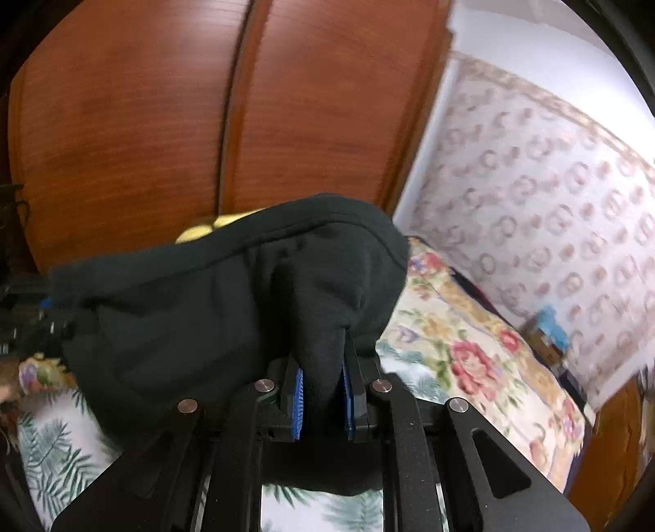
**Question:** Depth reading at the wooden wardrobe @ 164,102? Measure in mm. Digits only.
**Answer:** 417

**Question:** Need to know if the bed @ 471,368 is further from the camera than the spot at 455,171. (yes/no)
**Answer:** no

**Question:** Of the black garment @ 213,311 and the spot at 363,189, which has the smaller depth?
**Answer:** black garment @ 213,311

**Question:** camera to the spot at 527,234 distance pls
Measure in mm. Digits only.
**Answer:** 1235

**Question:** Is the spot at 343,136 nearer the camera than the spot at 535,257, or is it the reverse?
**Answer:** spot at 343,136

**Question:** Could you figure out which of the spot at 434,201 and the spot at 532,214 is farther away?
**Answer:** spot at 434,201

